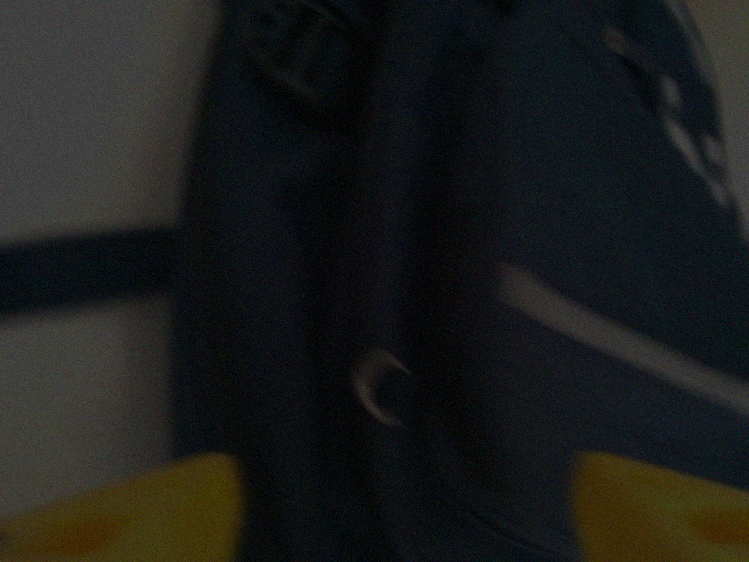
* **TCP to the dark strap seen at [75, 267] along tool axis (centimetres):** 7
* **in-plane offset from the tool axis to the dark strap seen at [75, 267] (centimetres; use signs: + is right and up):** -10, 1
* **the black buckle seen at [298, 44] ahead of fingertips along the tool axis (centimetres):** 13
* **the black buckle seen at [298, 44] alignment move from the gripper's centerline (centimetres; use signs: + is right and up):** -4, 8
